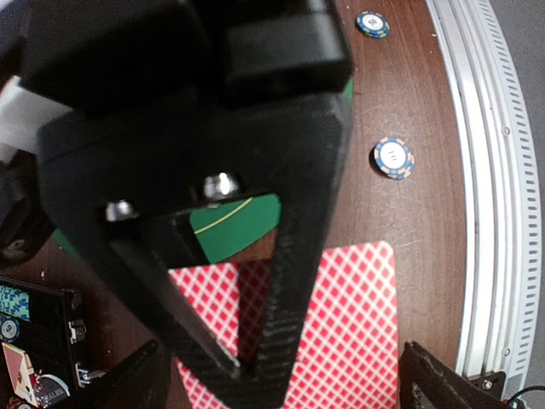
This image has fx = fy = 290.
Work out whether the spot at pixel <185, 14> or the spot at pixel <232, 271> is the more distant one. The spot at pixel <232, 271>.
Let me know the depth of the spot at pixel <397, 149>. 10.7 inches.
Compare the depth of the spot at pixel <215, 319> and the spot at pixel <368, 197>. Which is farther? The spot at pixel <368, 197>.
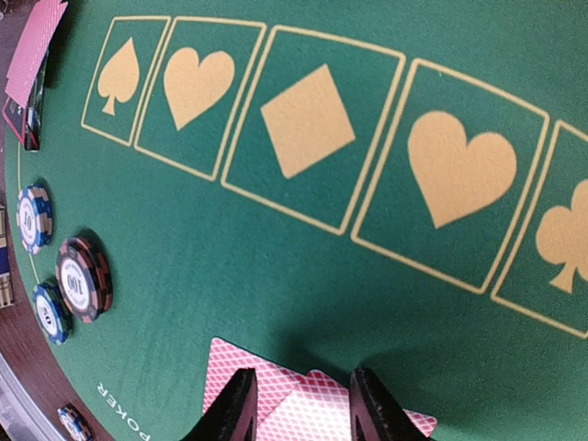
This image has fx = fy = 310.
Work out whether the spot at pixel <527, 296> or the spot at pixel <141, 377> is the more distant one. The spot at pixel <141, 377>.
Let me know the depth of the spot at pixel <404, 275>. 3.3 inches.
